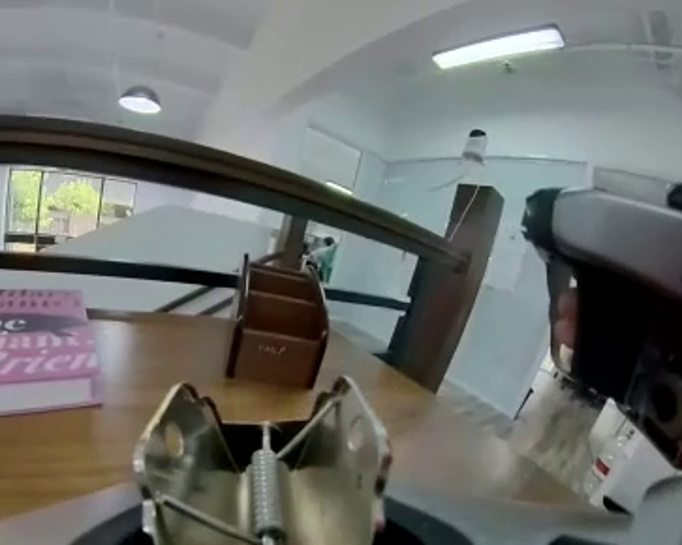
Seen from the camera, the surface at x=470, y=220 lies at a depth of 1.1 m.
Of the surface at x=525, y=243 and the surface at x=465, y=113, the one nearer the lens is the surface at x=525, y=243.
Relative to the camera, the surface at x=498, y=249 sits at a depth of 2.9 m.
